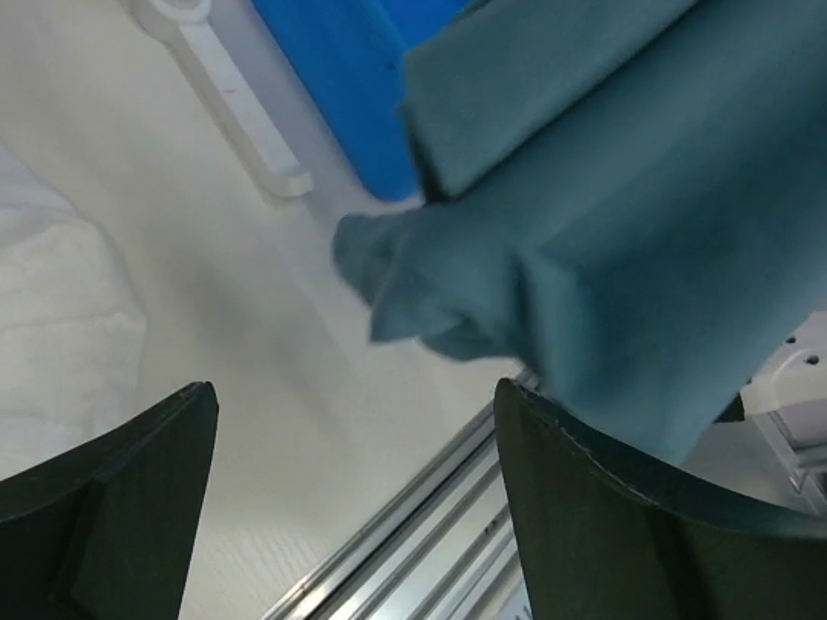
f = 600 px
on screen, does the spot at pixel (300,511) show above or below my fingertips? The spot at pixel (300,511) appears below the fingertips in the picture.
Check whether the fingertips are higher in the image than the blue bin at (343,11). No.
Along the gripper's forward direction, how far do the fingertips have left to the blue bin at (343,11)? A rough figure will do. Roughly 0.38 meters ahead of the tips.
